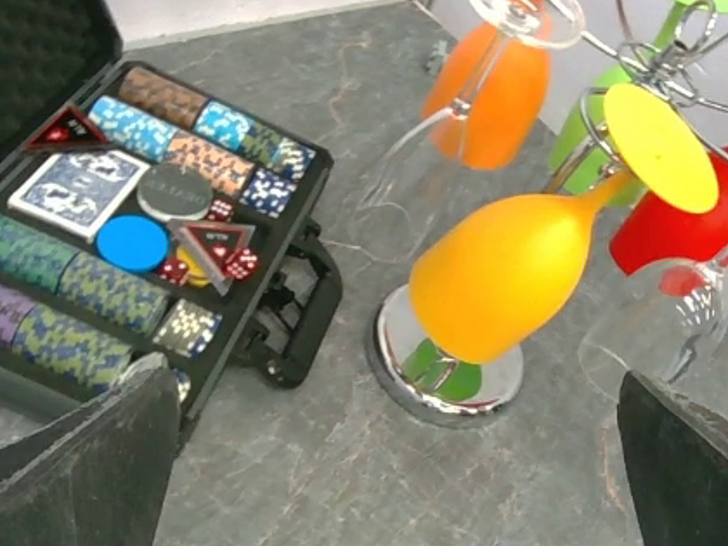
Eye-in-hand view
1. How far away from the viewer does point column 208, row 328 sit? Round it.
53 cm
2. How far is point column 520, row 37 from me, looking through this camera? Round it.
38 cm
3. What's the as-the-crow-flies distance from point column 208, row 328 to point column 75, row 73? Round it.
27 cm
